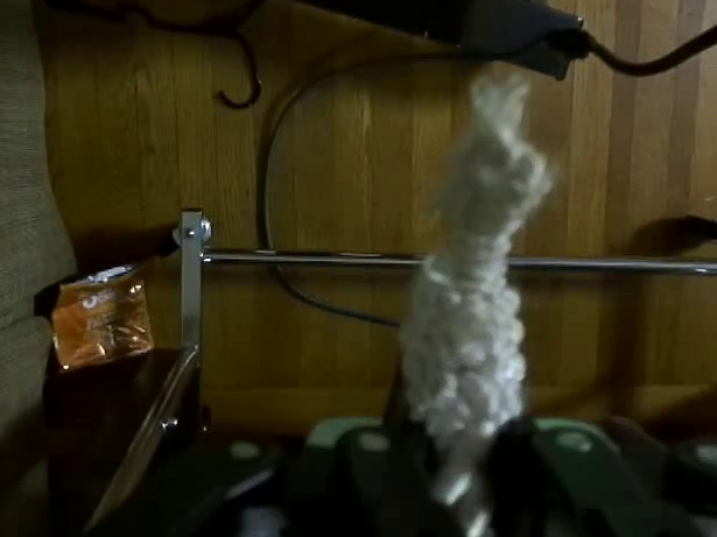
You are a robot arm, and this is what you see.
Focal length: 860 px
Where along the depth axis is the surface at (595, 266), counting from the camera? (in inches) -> About 44.1 inches.
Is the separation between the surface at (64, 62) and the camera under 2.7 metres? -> Yes.
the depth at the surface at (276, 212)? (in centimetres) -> About 116.0 centimetres.
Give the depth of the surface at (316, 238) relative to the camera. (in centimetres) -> About 116.9 centimetres.
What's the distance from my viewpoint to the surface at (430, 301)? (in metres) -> About 0.152 metres.
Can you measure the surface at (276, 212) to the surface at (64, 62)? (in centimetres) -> About 34.1 centimetres.
